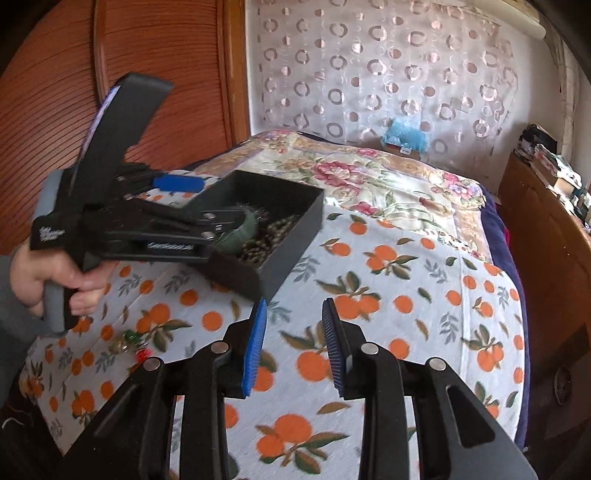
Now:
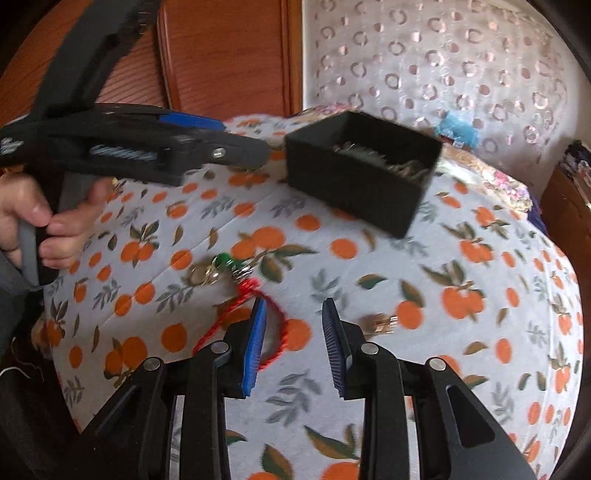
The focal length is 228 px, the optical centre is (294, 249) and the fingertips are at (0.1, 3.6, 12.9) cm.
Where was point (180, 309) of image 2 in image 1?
[109, 370]
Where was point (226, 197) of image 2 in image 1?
[136, 275]
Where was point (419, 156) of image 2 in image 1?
[300, 208]
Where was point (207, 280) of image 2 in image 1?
[121, 350]
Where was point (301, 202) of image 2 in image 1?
[186, 277]
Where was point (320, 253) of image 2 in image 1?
[193, 326]
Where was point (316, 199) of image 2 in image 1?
[199, 273]
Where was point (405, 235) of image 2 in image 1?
[271, 301]
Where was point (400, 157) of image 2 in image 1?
[282, 212]
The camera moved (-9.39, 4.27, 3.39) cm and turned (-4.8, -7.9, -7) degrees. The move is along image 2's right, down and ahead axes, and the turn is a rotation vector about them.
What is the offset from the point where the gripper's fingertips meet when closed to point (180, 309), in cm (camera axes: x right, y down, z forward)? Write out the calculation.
Match in image 1: (109, 370)
Lens distortion: too large to triangulate
Depth: about 14.4 cm
Right of the camera: about -8.1 cm
Down from the camera: about 4.3 cm
Offset = (right, down, depth) - fingertips = (-8.1, 4.3, 14.4) - (0.1, 3.6, 12.9) = (-8.2, 0.7, 1.5) cm
Would the fingertips close on that exact spot? no
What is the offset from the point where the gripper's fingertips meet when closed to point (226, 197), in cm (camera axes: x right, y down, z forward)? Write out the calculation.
Match in image 1: (136, 275)
Lens distortion: too large to triangulate
Depth: about 22.3 cm
Right of the camera: about -6.9 cm
Down from the camera: about -5.3 cm
Offset = (right, down, depth) - fingertips = (-6.9, -5.3, 22.3) - (0.1, 3.6, 12.9) = (-7.0, -8.9, 9.4) cm
Would the fingertips close on that exact spot? no
